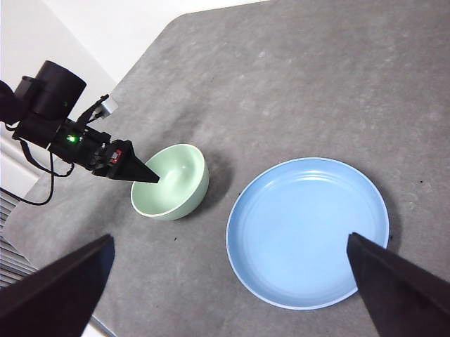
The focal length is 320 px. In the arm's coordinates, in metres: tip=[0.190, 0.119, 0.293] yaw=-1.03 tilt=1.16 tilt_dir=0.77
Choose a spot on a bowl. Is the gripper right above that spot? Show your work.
Bowl: at (172, 182)
Going straight down, the gripper lands: below the picture
Gap right in the picture ≈ -0.231 m
Gap up in the picture ≈ 0.287 m
Picture right, in the arm's axes = (cos(yaw), sin(yaw)) = (cos(-1.03), sin(-1.03)) = (0.515, -0.857)
Picture up, in the arm's axes = (-sin(yaw), cos(yaw)) = (0.857, 0.515)
Move = gap right × picture right + gap up × picture up = -0.231 × (0.515, -0.857) + 0.287 × (0.857, 0.515) = (0.127, 0.346) m
Target = tip + move = (0.190, 0.119) + (0.127, 0.346) = (0.317, 0.465) m
Length of the move = √(0.127² + 0.346²) = 0.369 m
Lined up (within 0.02 m)? 0.369 ≥ 0.02, so no
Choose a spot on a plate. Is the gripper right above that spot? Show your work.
Plate: at (309, 232)
Going straight down, the gripper lands: below the picture
Gap right in the picture ≈ -0.020 m
Gap up in the picture ≈ 0.150 m
Picture right, in the arm's axes = (cos(yaw), sin(yaw)) = (cos(-1.03), sin(-1.03)) = (0.515, -0.857)
Picture up, in the arm's axes = (-sin(yaw), cos(yaw)) = (0.857, 0.515)
Move = gap right × picture right + gap up × picture up = -0.020 × (0.515, -0.857) + 0.150 × (0.857, 0.515) = (0.118, 0.094) m
Target = tip + move = (0.190, 0.119) + (0.118, 0.094) = (0.308, 0.213) m
Length of the move = √(0.118² + 0.094²) = 0.151 m
Lined up (within 0.02 m)? 0.151 ≥ 0.02, so no
